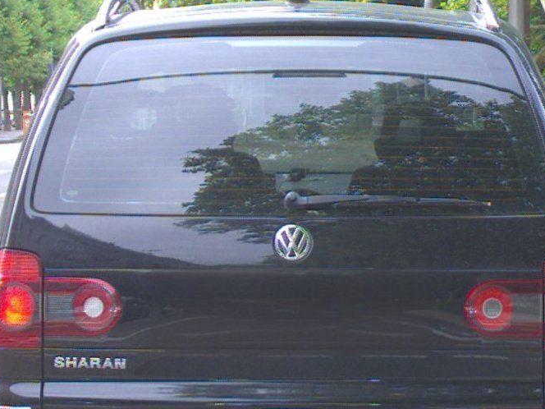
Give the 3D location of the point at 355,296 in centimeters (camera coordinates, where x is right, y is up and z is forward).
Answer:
(20, -22, 676)

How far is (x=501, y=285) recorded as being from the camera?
270 inches

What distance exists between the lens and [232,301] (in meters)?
6.91

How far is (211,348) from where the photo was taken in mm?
6849

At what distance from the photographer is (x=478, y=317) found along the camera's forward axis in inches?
270

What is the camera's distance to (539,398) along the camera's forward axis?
6.87 m

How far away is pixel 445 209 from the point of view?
7.53m

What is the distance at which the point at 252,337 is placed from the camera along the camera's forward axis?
687cm

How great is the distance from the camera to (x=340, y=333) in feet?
22.7

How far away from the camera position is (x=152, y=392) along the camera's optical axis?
22.8 feet
